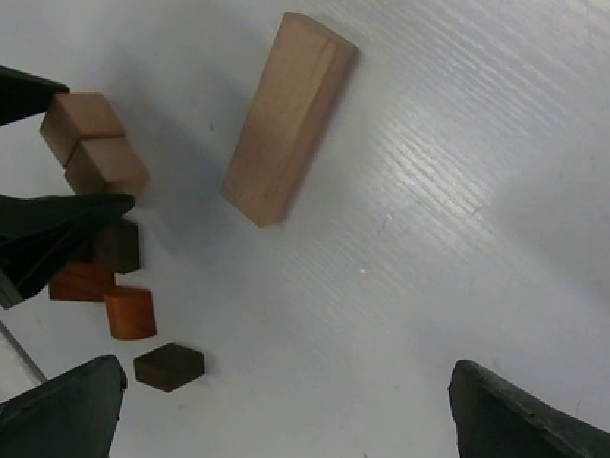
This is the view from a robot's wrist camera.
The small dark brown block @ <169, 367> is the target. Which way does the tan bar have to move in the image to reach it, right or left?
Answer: Left
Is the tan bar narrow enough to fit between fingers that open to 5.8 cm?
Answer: Yes
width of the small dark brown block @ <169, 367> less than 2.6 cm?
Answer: No
